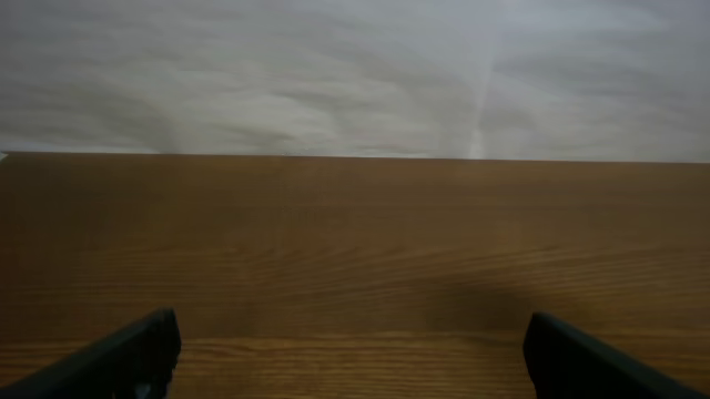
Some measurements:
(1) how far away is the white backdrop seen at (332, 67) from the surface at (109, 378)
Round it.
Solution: ~56 cm.
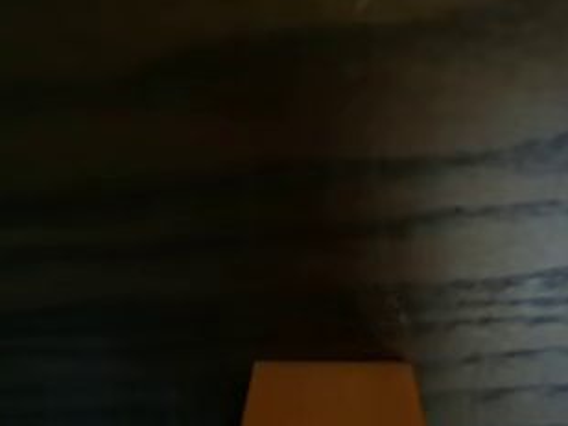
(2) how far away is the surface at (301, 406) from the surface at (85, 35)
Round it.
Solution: ~6 cm.
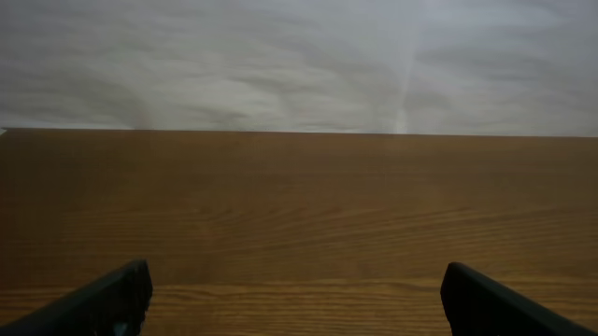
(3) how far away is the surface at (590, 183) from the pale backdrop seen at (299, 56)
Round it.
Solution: ~55 cm.
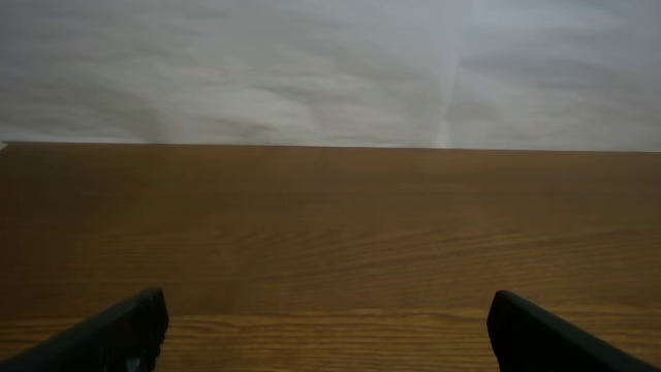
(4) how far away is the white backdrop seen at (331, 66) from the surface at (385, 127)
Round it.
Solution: ~15 cm.
